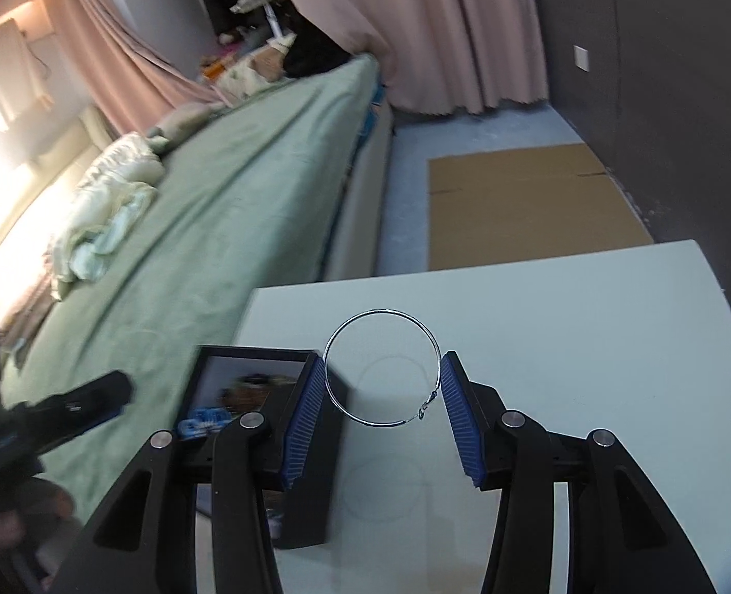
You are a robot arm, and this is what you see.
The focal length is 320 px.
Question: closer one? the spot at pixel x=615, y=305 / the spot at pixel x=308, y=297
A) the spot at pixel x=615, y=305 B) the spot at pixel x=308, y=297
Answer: A) the spot at pixel x=615, y=305

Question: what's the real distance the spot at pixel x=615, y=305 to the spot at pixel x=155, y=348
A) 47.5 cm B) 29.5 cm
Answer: A) 47.5 cm

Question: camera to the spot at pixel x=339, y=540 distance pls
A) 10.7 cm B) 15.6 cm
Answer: B) 15.6 cm

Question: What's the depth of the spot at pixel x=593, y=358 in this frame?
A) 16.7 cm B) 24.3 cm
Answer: A) 16.7 cm

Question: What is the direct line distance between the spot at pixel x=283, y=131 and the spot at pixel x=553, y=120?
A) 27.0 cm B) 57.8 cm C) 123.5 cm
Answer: C) 123.5 cm

